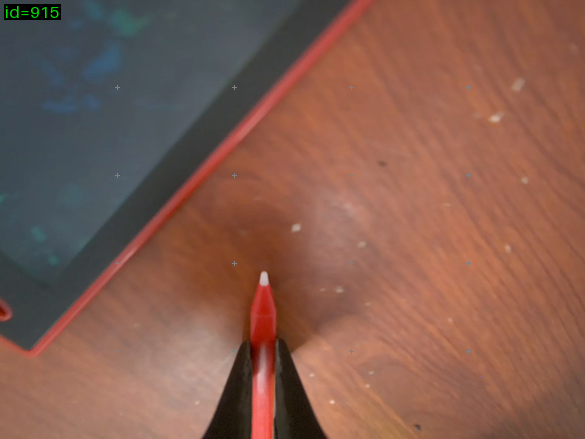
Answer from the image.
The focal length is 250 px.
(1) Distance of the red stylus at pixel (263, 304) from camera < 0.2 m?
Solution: yes
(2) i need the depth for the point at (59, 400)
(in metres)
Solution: 0.085
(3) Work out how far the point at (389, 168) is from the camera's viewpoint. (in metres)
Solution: 0.080
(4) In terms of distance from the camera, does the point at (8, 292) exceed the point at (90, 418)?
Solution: no
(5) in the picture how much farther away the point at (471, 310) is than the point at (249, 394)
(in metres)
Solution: 0.023
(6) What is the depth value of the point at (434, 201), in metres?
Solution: 0.085
